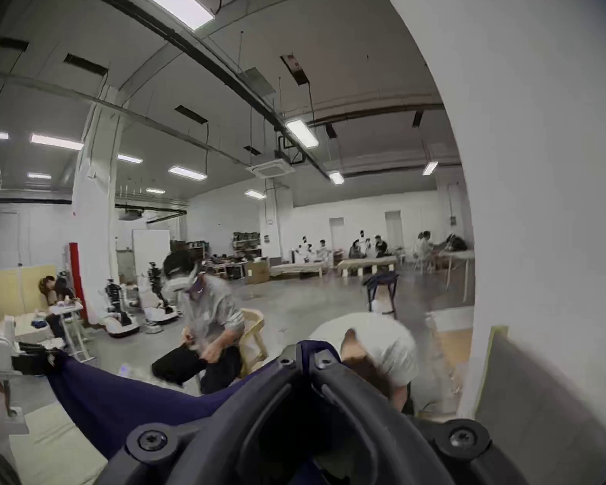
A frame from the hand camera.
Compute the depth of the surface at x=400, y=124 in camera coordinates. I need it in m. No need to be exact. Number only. 6.98
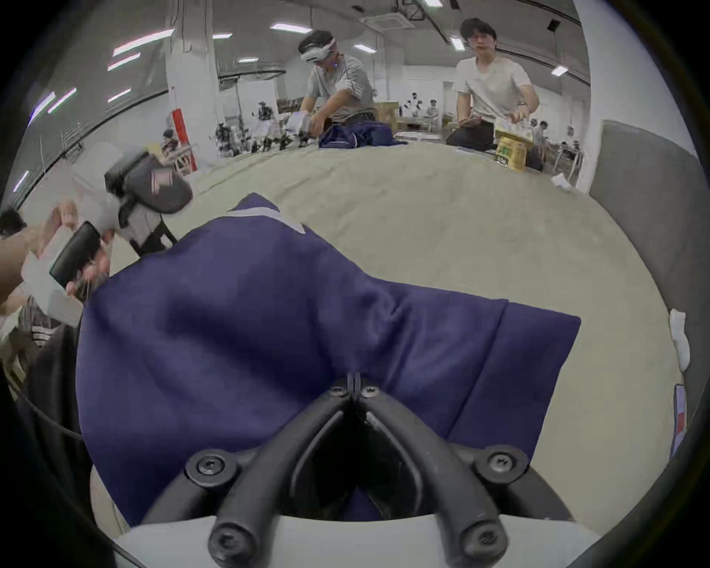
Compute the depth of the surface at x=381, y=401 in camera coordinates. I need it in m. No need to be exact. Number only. 0.08
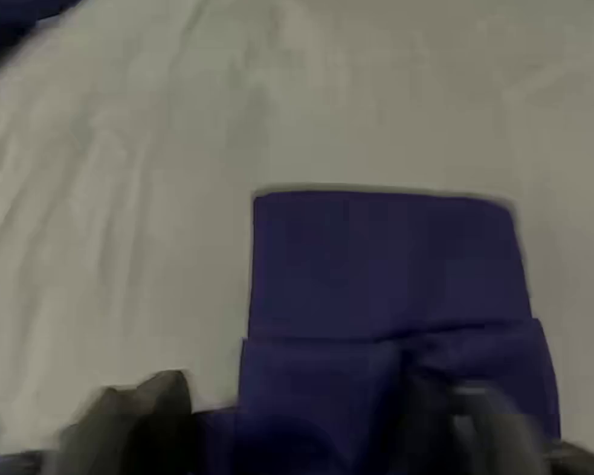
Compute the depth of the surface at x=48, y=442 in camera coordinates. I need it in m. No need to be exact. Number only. 0.12
